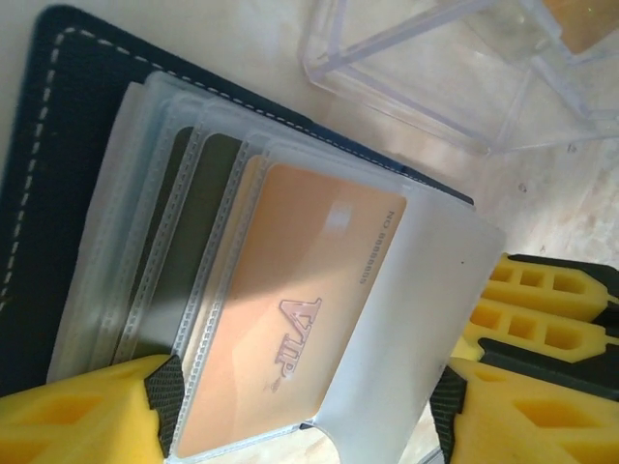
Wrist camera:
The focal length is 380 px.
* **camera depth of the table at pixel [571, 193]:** 249 millimetres
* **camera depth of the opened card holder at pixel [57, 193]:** 70 millimetres
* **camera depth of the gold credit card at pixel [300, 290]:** 101 millimetres
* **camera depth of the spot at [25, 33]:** 61 millimetres
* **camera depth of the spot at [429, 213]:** 109 millimetres
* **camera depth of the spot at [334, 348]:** 121 millimetres
